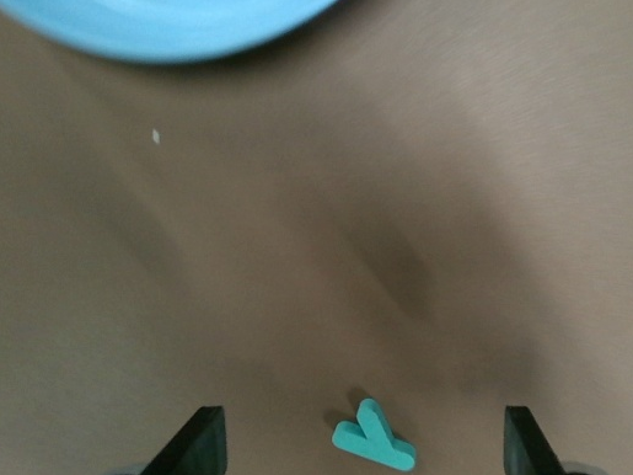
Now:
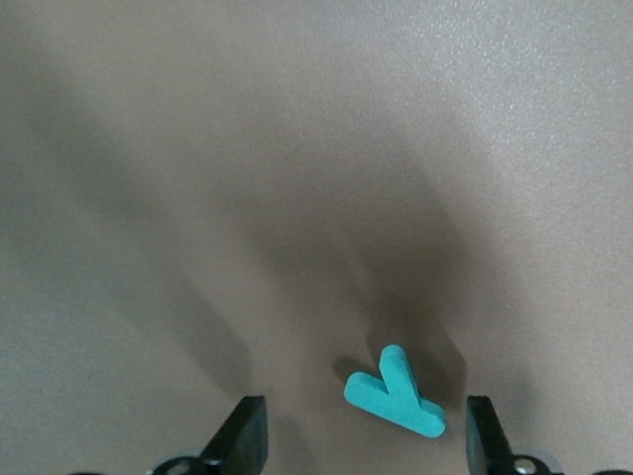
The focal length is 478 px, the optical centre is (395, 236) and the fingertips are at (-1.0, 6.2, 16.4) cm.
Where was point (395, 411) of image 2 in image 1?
[373, 451]
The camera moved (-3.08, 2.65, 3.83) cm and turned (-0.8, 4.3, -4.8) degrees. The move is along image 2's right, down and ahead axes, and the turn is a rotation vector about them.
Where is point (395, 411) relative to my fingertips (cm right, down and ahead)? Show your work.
Same point in image 1: (373, 451)
Lens distortion: small
Without the rotation = (373, 451) rotated by (0.8, -4.3, 4.8) degrees = (319, 441)
Parallax in x = 319 − 395 = -76 px
Pixels from centre = 319 − 395 = -76 px
Depth = (focal length × move right − pixels from centre × move ahead) / parallax = (478 × (-3.08) − (-76) × 3.83) / (-76) = (-1472.24 − (-291.08)) / (-76) = -1181.16 / (-76) = 15.5 cm
Right of the camera = (x − centre x) × depth / focal length = (395 − 395) × 15.5 / 478 = 0.0 cm
Down from the camera = (y − centre y) × depth / focal length = (411 − 236) × 15.5 / 478 = 5.7 cm
From the fingertips = (right, down, depth) − fingertips = (0.0, 5.7, 15.5) − (-1.0, 6.2, 16.4) = (1.0, -0.5, -0.9) cm
Between the fingers? yes
